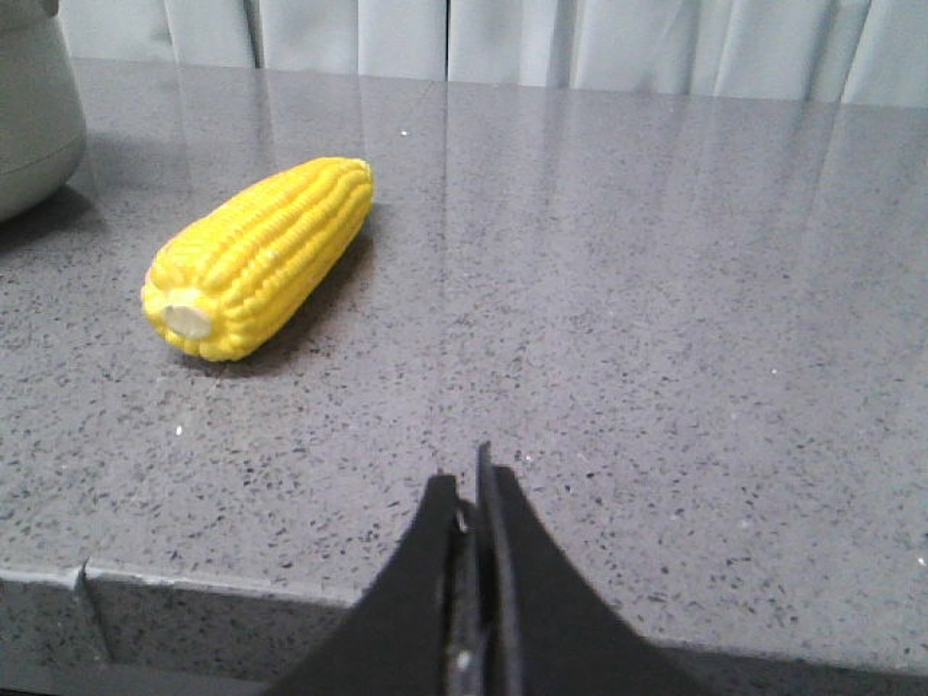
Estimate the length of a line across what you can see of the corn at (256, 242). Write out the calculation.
Real span ≈ 5.0 cm
Endpoints: (220, 206), (308, 294)
Apparent span = √((308 - 220)² + (294 - 206)²) = 124 px
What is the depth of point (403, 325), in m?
0.30
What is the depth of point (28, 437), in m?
0.23
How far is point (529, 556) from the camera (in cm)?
8.6
